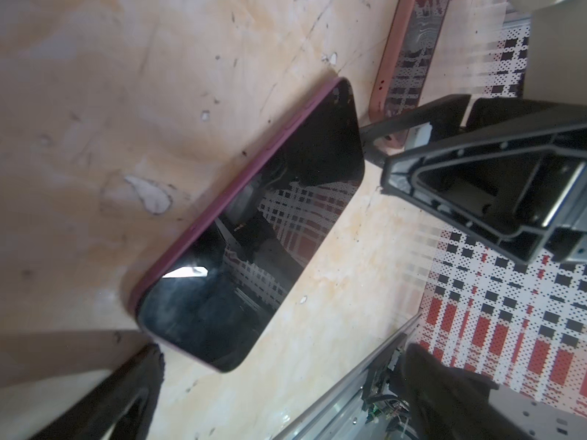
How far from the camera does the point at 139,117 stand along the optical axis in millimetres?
72

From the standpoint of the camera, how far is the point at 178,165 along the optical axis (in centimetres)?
8.4

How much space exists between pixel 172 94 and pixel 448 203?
0.127 meters

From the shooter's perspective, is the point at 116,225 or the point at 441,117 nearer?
the point at 116,225

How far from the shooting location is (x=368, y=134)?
0.562 feet

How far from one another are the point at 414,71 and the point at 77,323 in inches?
9.89

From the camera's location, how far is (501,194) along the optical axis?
0.126 meters

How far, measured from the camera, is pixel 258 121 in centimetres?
10.6

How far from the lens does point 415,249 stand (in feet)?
1.398

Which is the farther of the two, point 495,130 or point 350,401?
point 350,401

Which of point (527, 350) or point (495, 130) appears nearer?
point (495, 130)

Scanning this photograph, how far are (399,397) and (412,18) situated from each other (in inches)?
18.23

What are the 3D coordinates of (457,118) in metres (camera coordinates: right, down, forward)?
(0.109, -0.064, 0.171)

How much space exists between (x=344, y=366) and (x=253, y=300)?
21.4 centimetres

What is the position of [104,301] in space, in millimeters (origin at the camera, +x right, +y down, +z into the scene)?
(-61, 24, 76)

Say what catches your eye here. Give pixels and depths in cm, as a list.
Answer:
- pink-rimmed phone [394,65]: 17.5 cm

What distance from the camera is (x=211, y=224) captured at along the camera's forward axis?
0.094 metres

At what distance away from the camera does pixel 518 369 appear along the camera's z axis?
586 mm
